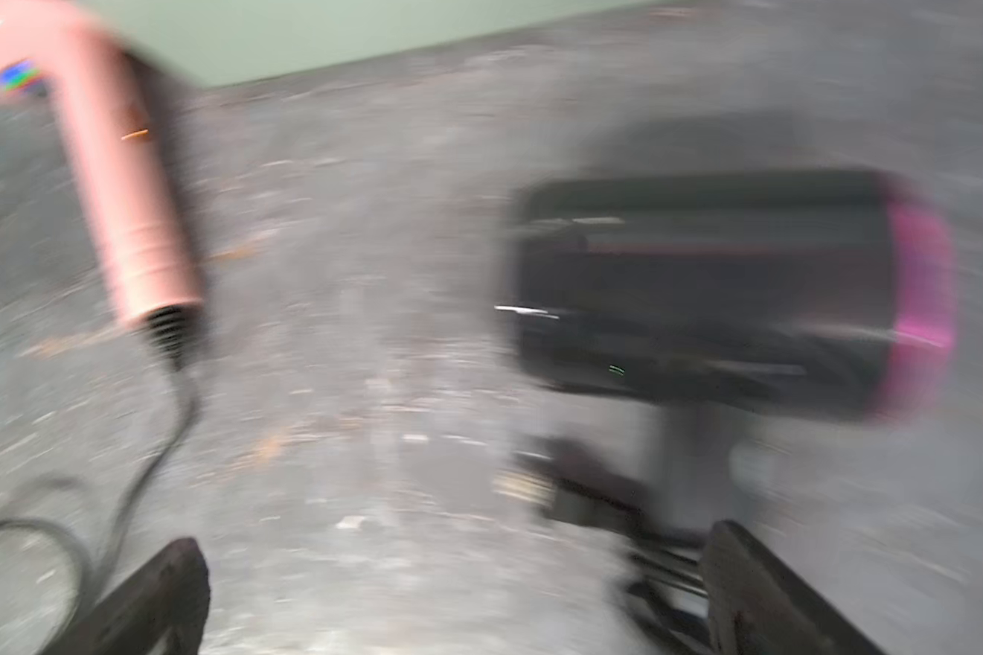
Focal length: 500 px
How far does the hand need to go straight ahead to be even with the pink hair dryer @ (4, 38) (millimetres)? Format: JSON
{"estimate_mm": 243}
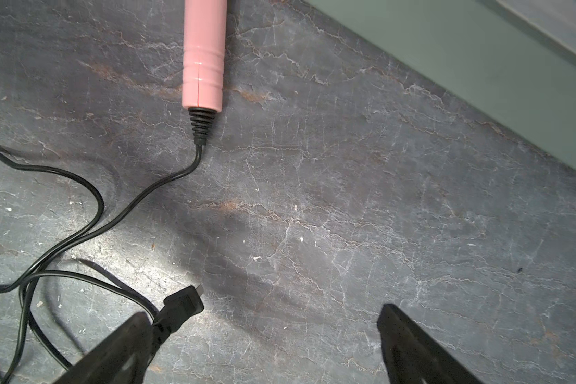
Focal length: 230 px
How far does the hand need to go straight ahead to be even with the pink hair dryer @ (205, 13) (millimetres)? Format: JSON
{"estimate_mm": 158}
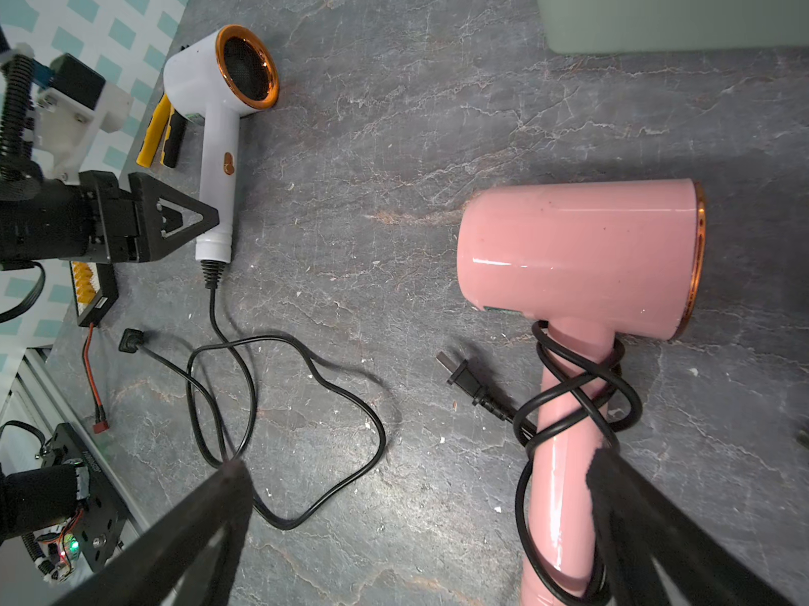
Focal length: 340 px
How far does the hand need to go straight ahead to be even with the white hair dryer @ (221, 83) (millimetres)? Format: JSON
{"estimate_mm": 337}
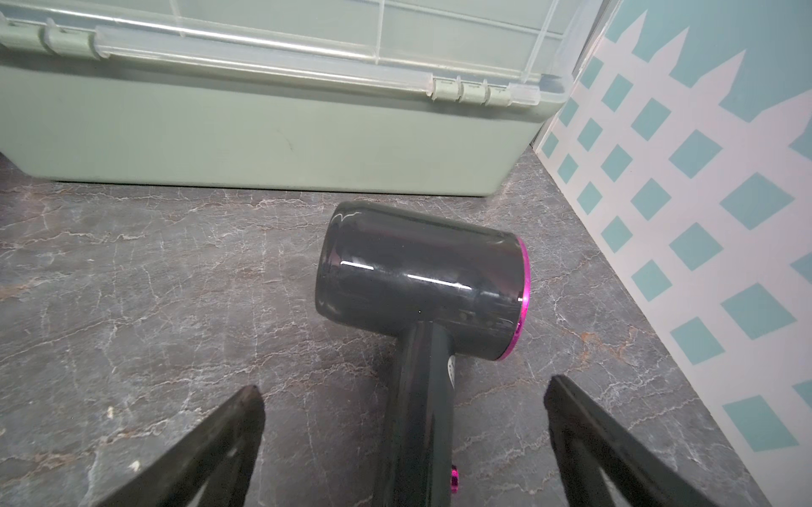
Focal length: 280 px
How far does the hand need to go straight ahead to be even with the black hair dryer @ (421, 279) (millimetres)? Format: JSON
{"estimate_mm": 36}
